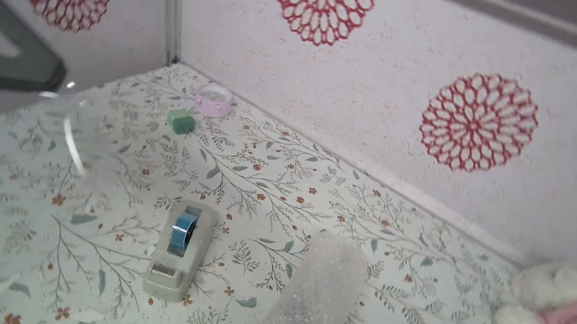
Would the NumPy slice img[:, :img.shape[1] // 2] include the tape dispenser?
a. no
b. yes
b
A hand reaching in from which edge of the photo is less likely to knock the tape dispenser, left or right?
a. right
b. left
a
Adding atmospheric haze in post, where far objects fade toward gray, which of the tape dispenser or the green block at (179, 117) would keep more of its original color?
a. the tape dispenser
b. the green block
a
